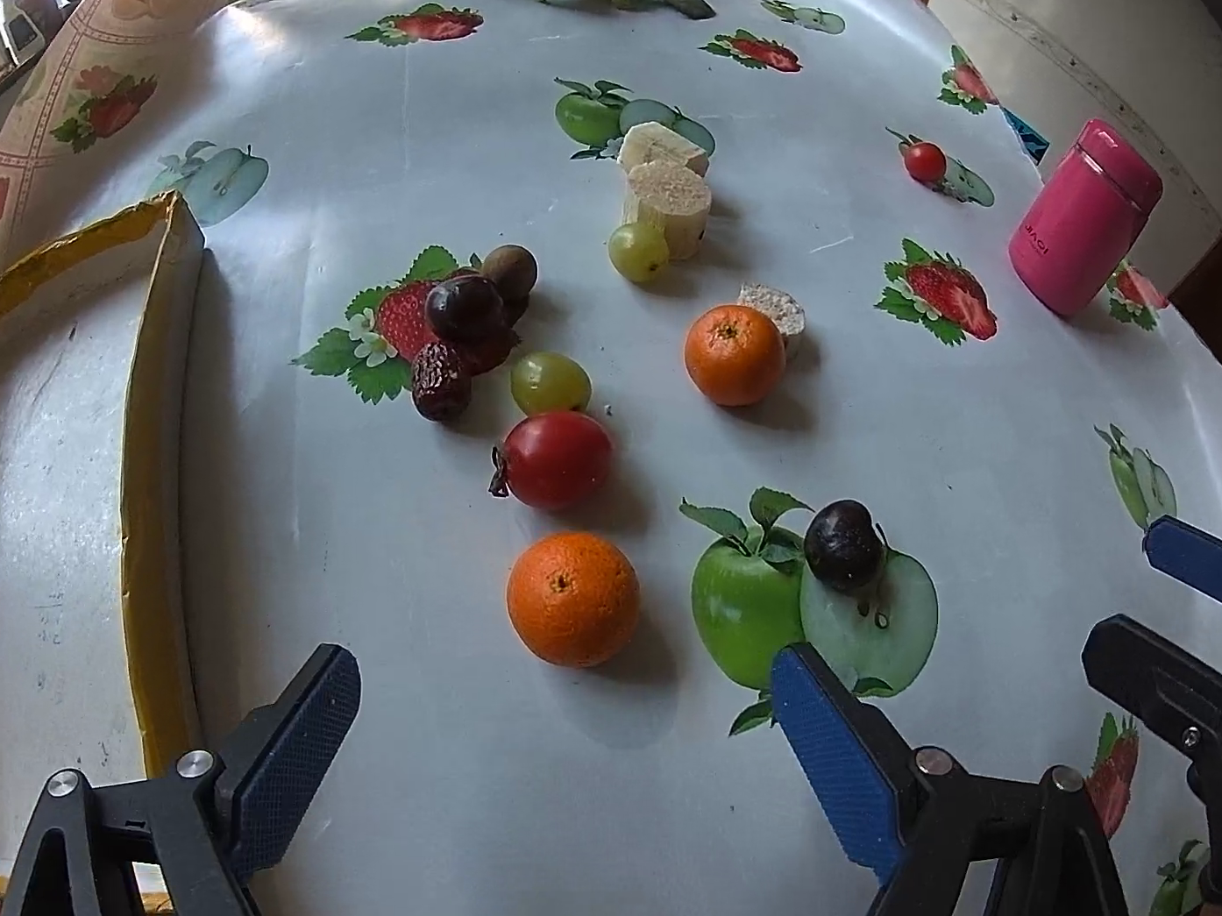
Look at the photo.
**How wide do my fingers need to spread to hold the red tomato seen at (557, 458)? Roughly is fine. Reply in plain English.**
Maybe 34 mm.

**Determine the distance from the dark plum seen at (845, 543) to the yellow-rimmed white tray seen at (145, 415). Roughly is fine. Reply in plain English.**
Roughly 229 mm.

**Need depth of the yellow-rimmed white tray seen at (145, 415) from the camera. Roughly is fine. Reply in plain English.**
Maybe 140 mm.

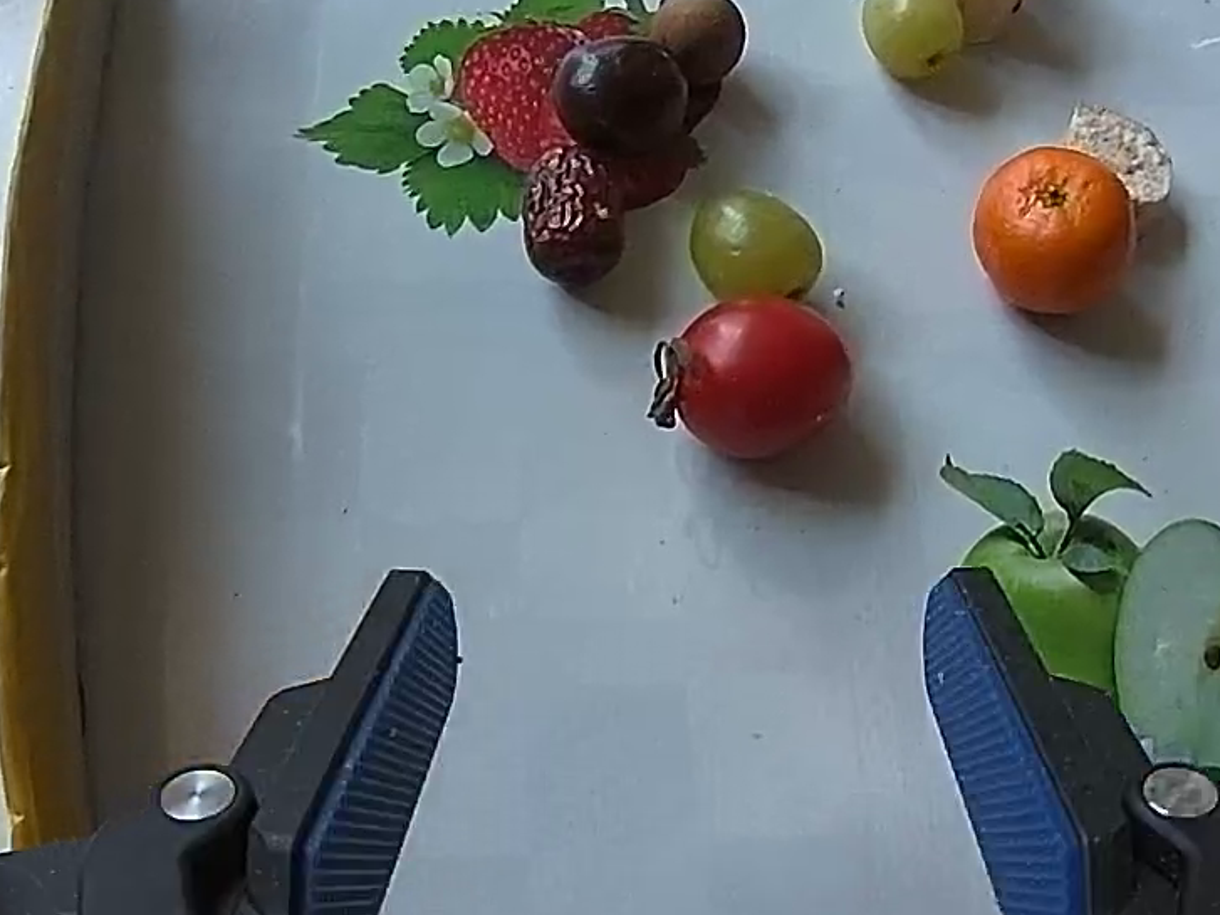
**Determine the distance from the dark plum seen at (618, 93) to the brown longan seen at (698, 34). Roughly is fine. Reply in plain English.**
Roughly 27 mm.

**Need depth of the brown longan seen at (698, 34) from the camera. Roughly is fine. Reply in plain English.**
Maybe 222 mm.

